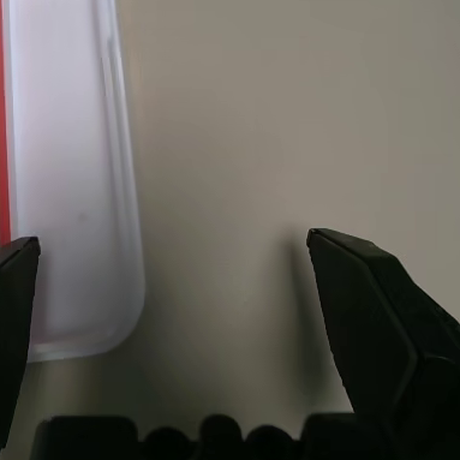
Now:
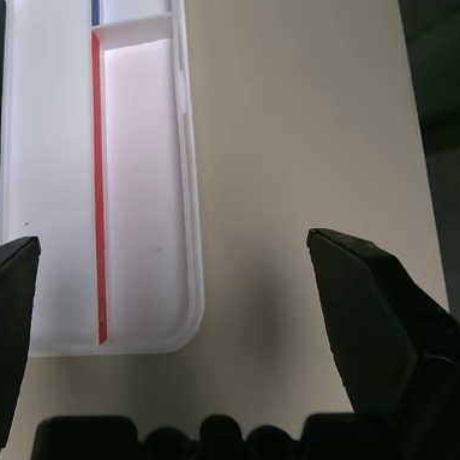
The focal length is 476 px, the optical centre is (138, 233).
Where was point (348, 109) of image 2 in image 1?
out of view
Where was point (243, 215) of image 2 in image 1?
[450, 277]
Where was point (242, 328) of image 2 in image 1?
hidden
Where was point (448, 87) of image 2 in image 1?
out of view
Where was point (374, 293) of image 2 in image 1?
on the gripper
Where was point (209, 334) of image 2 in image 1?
hidden
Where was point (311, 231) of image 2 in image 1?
on the gripper
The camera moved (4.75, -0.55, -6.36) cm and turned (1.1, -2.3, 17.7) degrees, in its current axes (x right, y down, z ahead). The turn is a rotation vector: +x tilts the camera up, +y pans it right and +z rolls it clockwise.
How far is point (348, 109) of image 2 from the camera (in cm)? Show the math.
In image 1: out of view, so can't triangulate
Estimated depth ≈ 18.7 cm
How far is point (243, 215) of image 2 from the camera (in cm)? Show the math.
In image 1: (450, 277)
Lens distortion: small
Corrected for the turn = (450, 277) rotated by (-1.1, 2.3, -17.7) degrees = (478, 185)
Shift in x = 478 - 243 = 235 px
Pixels from centre = 478 - 138 = 340 px
Depth = (focal length * move right - pixels from centre * move ahead) / shift = (476 * 4.75 - 340 * (-6.36)) / 235 = (2261 - (-2162.4)) / 235 = 4423.4 / 235 = 18.8 cm
